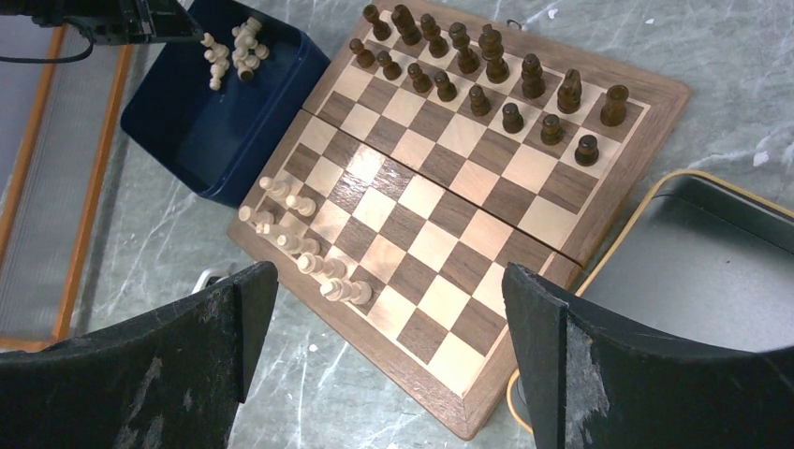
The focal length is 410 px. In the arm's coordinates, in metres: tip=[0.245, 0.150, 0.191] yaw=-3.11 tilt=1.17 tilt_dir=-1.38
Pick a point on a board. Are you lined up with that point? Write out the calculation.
Board: pixel (420, 243)
Going straight down, the gripper lands at: (476, 304)
Error right in the image ~ -0.040 m
Error up in the image ~ 0.048 m
Image right, in the arm's axes = (cos(yaw), sin(yaw)) = (cos(-3.11), sin(-3.11)) = (-1.000, -0.032)
Image up, in the arm's axes = (-sin(yaw), cos(yaw)) = (0.032, -1.000)
Move = error right * image right + error up * image up = -0.040 * (-1.000, -0.032) + 0.048 * (0.032, -1.000) = (0.042, -0.047) m
New position = tip + move = (0.245, 0.150) + (0.042, -0.047) = (0.287, 0.103) m
Length of the move = sqrt(0.042**2 + (-0.047)**2) = 0.063 m
Lined up (within 0.02 m)? 0.063 >= 0.02, so no
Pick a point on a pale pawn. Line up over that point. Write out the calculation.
Pale pawn: pixel (329, 267)
Going straight down, the gripper lands at: (476, 304)
Error right in the image ~ -0.113 m
Error up in the image ~ 0.032 m
Image right, in the arm's axes = (cos(yaw), sin(yaw)) = (cos(-3.11), sin(-3.11)) = (-1.000, -0.032)
Image up, in the arm's axes = (-sin(yaw), cos(yaw)) = (0.032, -1.000)
Move = error right * image right + error up * image up = -0.113 * (-1.000, -0.032) + 0.032 * (0.032, -1.000) = (0.114, -0.028) m
New position = tip + move = (0.245, 0.150) + (0.114, -0.028) = (0.359, 0.122) m
Length of the move = sqrt(0.114**2 + (-0.028)**2) = 0.117 m
Lined up to begin with (within 0.02 m)? 0.117 >= 0.02, so no
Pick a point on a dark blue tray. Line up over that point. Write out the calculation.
Dark blue tray: pixel (211, 131)
Going straight down, the gripper lands at: (476, 304)
Error right in the image ~ -0.303 m
Error up in the image ~ 0.207 m
Image right, in the arm's axes = (cos(yaw), sin(yaw)) = (cos(-3.11), sin(-3.11)) = (-1.000, -0.032)
Image up, in the arm's axes = (-sin(yaw), cos(yaw)) = (0.032, -1.000)
Move = error right * image right + error up * image up = -0.303 * (-1.000, -0.032) + 0.207 * (0.032, -1.000) = (0.310, -0.197) m
New position = tip + move = (0.245, 0.150) + (0.310, -0.197) = (0.555, -0.047) m
Length of the move = sqrt(0.310**2 + (-0.197)**2) = 0.367 m
Lined up to begin with (within 0.02 m)? 0.367 >= 0.02, so no
